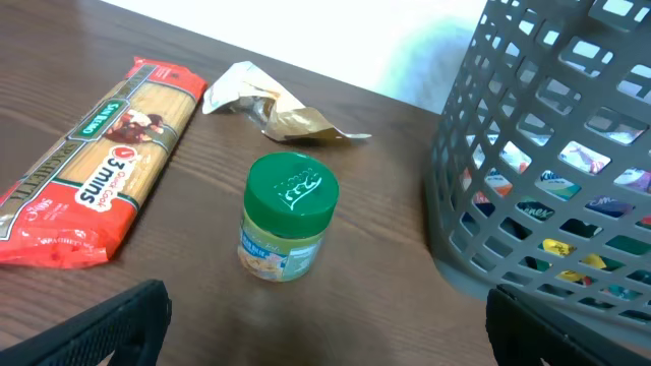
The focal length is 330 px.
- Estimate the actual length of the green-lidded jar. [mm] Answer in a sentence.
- Taking its longest dimension, the green-lidded jar measures about 100mm.
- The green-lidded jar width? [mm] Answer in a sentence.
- The green-lidded jar measures 58mm across.
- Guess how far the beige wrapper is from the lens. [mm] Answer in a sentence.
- The range from the camera to the beige wrapper is 406mm.
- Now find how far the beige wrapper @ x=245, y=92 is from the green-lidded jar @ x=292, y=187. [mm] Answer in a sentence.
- The estimated distance from the beige wrapper @ x=245, y=92 to the green-lidded jar @ x=292, y=187 is 227mm.
